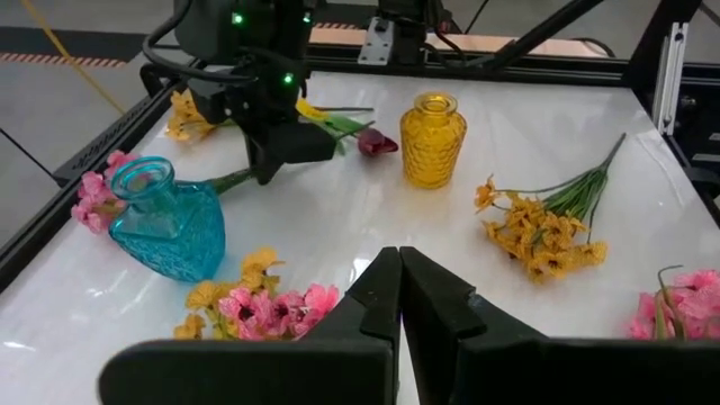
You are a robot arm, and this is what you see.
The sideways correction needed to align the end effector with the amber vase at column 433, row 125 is 2.5 inches right.
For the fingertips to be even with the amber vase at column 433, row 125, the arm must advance 11.7 inches.
